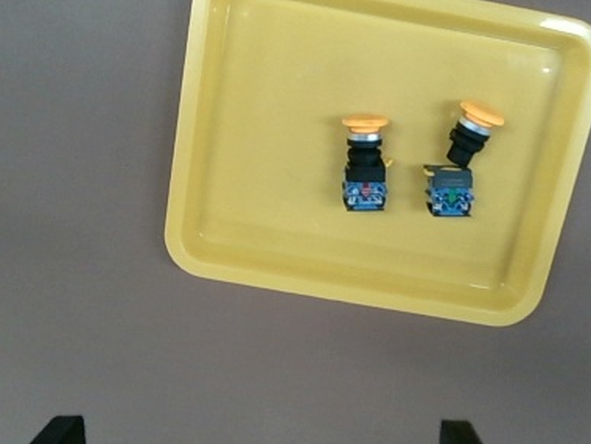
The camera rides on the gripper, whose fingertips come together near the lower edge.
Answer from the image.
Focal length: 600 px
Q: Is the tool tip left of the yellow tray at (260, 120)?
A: No.
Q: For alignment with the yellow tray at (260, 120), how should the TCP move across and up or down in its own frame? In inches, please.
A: It's 1.1 inches left and 3.9 inches up.
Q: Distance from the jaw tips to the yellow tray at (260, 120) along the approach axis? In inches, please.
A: Roughly 14.5 inches ahead of the tips.
